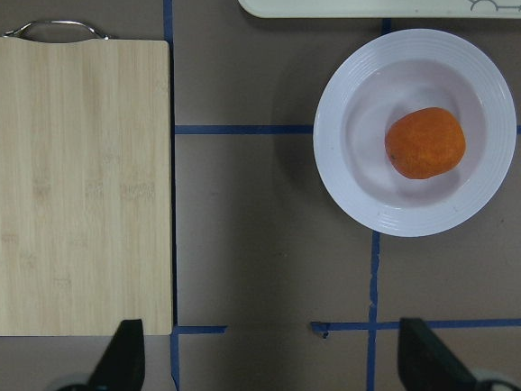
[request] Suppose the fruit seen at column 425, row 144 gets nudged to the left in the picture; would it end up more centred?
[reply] yes
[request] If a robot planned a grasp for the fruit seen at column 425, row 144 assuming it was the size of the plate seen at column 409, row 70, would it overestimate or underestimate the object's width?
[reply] overestimate
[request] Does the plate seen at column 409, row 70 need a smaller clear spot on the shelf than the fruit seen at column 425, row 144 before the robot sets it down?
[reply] no
